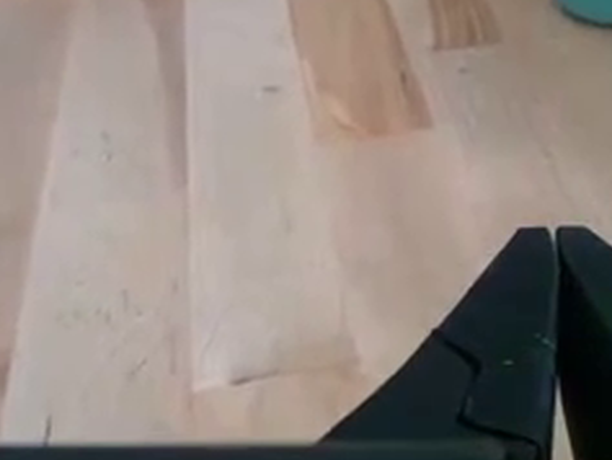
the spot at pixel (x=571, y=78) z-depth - 316 millimetres
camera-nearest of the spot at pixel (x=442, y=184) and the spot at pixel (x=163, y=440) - the spot at pixel (x=163, y=440)
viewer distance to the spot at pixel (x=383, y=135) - 304 millimetres
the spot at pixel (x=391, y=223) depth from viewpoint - 272 millimetres
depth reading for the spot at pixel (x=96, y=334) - 256 millimetres
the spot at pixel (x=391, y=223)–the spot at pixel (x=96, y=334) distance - 90 millimetres
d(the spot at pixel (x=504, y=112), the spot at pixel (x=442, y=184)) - 46 millimetres
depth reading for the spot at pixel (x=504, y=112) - 305 millimetres
